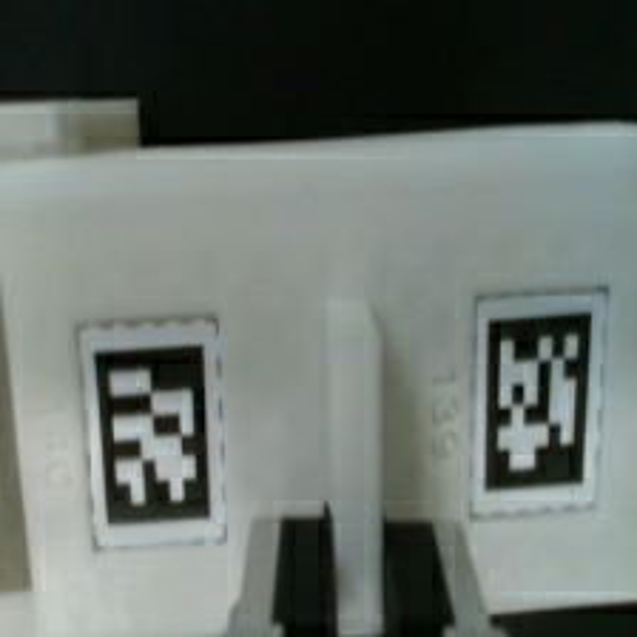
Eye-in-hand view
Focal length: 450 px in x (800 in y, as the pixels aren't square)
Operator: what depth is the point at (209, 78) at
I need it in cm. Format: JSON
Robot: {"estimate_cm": 13.4}
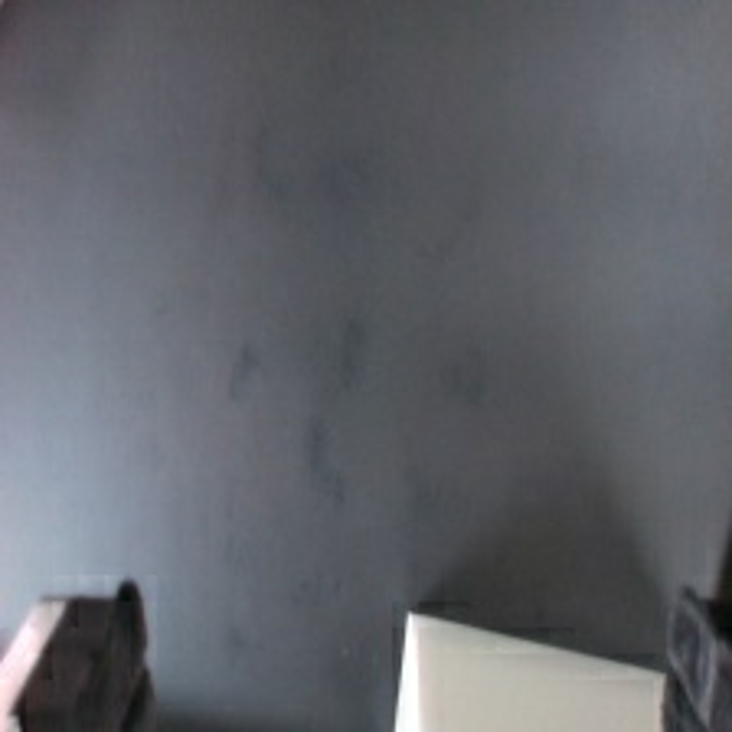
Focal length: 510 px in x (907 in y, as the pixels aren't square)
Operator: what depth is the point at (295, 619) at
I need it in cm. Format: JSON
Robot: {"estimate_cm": 20.4}
